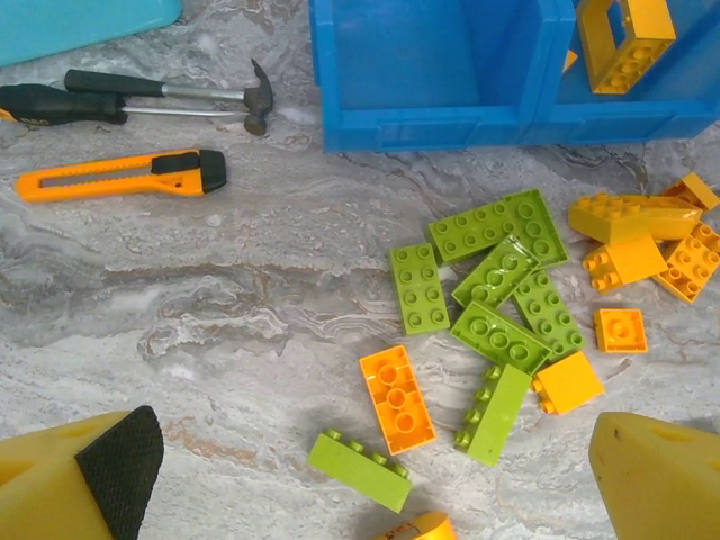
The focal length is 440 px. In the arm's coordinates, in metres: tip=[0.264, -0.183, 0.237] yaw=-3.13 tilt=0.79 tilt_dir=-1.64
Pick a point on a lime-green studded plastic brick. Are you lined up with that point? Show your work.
Lime-green studded plastic brick: at (380, 480)
Spot straight below the gripper: (346, 430)
Error right in the image ≈ 0.021 m
Error up in the image ≈ -0.029 m
Image right, in the arm's axes = (cos(yaw), sin(yaw)) = (cos(-3.13), sin(-3.13)) = (-1.000, -0.012)
Image up, in the arm's axes = (-sin(yaw), cos(yaw)) = (0.012, -1.000)
Move = error right × image right + error up × image up = 0.021 × (-1.000, -0.012) + (-0.029) × (0.012, -1.000) = (-0.021, 0.029) m
Target = tip + move = (0.264, -0.183) + (-0.021, 0.029) = (0.243, -0.154) m
Distance to move = √((-0.021)² + 0.029²) = 0.036 m
Lined up (within 0.02 m)? 0.036 ≥ 0.02, so no
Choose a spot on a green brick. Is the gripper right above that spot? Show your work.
Green brick: at (423, 309)
Spot straight below the gripper: (346, 430)
Error right in the image ≈ 0.052 m
Error up in the image ≈ 0.079 m
Image right, in the arm's axes = (cos(yaw), sin(yaw)) = (cos(-3.13), sin(-3.13)) = (-1.000, -0.012)
Image up, in the arm's axes = (-sin(yaw), cos(yaw)) = (0.012, -1.000)
Move = error right × image right + error up × image up = 0.052 × (-1.000, -0.012) + 0.079 × (0.012, -1.000) = (-0.051, -0.080) m
Target = tip + move = (0.264, -0.183) + (-0.051, -0.080) = (0.213, -0.263) m
Distance to move = √((-0.051)² + (-0.080)²) = 0.095 m
Lined up (within 0.02 m)? 0.095 ≥ 0.02, so no
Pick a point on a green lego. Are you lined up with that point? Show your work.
Green lego: at (541, 306)
Spot straight below the gripper: (346, 430)
Error right in the image ≈ 0.141 m
Error up in the image ≈ 0.084 m
Image right, in the arm's axes = (cos(yaw), sin(yaw)) = (cos(-3.13), sin(-3.13)) = (-1.000, -0.012)
Image up, in the arm's axes = (-sin(yaw), cos(yaw)) = (0.012, -1.000)
Move = error right × image right + error up × image up = 0.141 × (-1.000, -0.012) + 0.084 × (0.012, -1.000) = (-0.140, -0.086) m
Target = tip + move = (0.264, -0.183) + (-0.140, -0.086) = (0.124, -0.269) m
Distance to move = √((-0.140)² + (-0.086)²) = 0.164 m
Lined up (within 0.02 m)? 0.164 ≥ 0.02, so no
